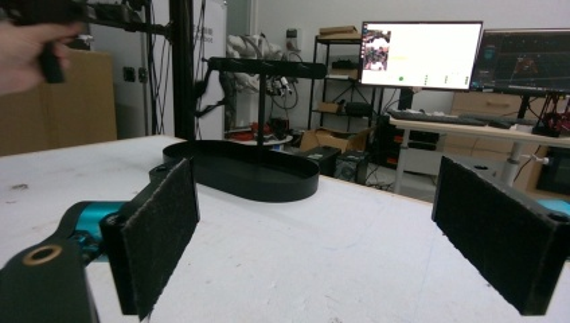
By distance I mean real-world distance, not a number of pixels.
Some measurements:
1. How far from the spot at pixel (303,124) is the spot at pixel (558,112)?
~2461 mm
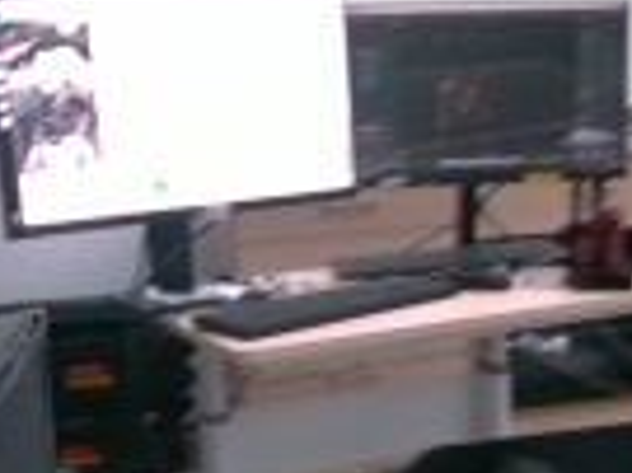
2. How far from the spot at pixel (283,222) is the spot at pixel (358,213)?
~188 mm
